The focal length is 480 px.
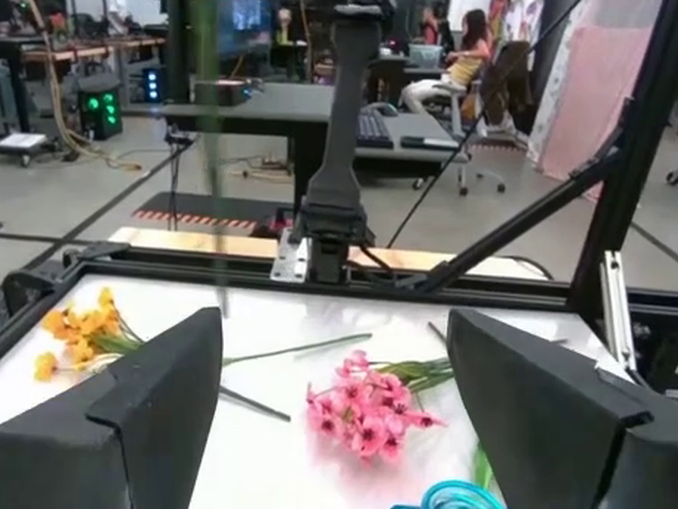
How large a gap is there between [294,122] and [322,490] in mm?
989

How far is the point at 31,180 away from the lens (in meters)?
3.612

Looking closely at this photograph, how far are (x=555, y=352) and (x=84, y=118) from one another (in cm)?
533.7

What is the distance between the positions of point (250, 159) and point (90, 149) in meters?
1.603

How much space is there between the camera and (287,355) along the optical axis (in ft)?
1.866

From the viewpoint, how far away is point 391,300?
0.705m

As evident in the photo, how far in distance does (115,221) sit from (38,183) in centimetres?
113.6

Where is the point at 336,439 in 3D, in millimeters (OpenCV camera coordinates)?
(-4, 178, 461)

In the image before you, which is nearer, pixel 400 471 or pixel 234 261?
pixel 400 471

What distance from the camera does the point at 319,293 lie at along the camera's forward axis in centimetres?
70.2

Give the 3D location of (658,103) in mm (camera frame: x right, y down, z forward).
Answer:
(370, -176, 588)

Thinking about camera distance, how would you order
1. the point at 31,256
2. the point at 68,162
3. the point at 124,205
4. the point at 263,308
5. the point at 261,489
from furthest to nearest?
the point at 68,162
the point at 124,205
the point at 31,256
the point at 263,308
the point at 261,489

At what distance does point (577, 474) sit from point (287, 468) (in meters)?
0.398

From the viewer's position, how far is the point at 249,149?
457.7 cm

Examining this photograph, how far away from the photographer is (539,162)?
4.685m

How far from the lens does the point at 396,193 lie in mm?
3772

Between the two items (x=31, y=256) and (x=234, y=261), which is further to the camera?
(x=31, y=256)

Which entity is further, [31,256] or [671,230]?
[671,230]

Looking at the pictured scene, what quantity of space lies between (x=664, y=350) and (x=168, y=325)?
0.700 metres

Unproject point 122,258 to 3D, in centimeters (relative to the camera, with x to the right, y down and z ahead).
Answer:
(-34.9, 0.6, 73.6)

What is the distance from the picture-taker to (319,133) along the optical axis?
1.246 meters

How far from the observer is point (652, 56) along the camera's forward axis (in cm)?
57.7

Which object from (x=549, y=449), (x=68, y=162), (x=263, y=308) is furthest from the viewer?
(x=68, y=162)
